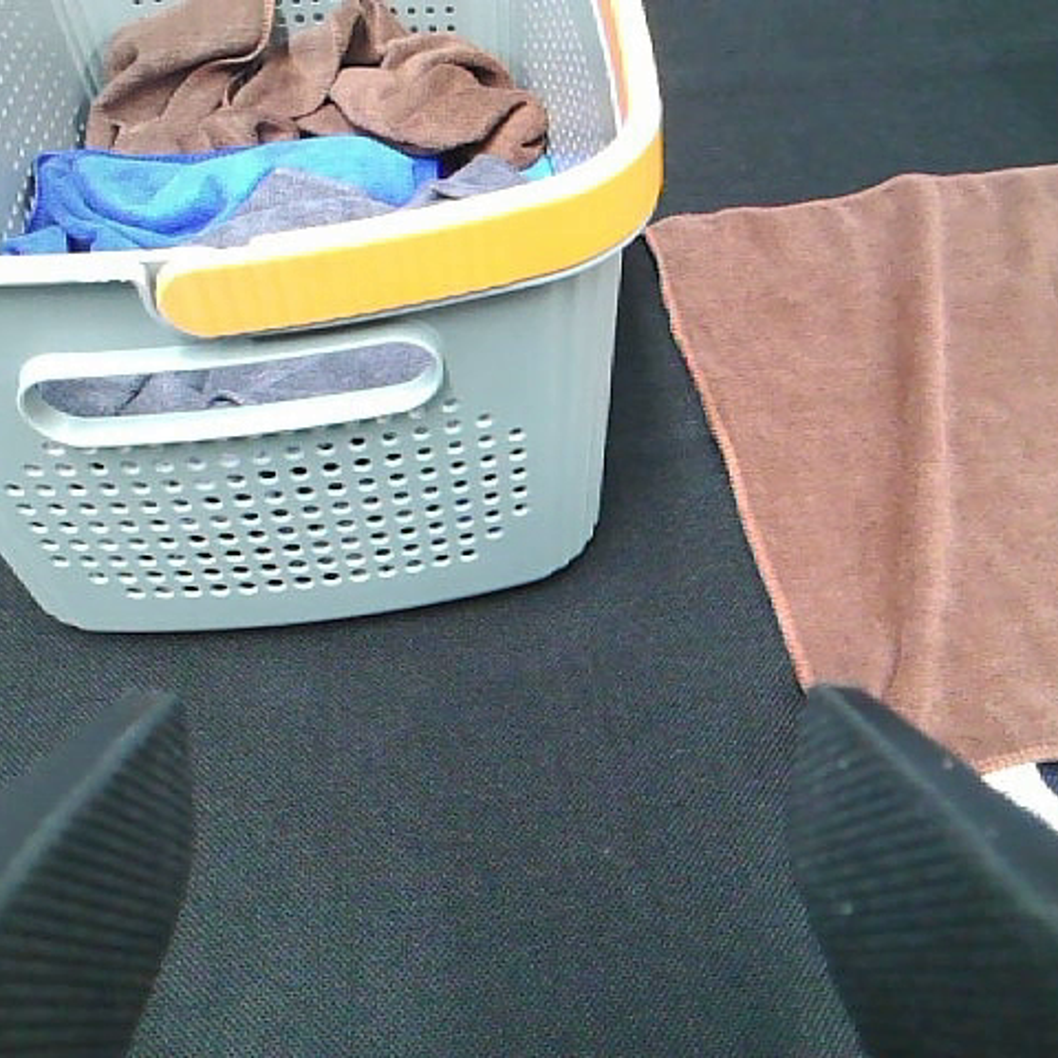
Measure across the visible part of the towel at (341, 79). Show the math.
Real size: about 21.0 cm
Edges: (107, 70), (514, 87)
Apparent size = sqrt((514 - 107)^2 + (87 - 70)^2) = 407 px
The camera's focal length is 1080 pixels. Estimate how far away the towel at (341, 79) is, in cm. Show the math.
Depth = focal length * real size / apparent size = 1080 * 21.0 / 407 = 55.7 cm
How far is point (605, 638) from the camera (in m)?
0.419
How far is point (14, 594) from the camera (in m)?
0.448
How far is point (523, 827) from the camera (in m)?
0.372
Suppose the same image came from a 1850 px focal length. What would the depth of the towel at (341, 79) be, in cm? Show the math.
Depth = focal length * real size / apparent size = 1850 * 21.0 / 407 = 95.5 cm
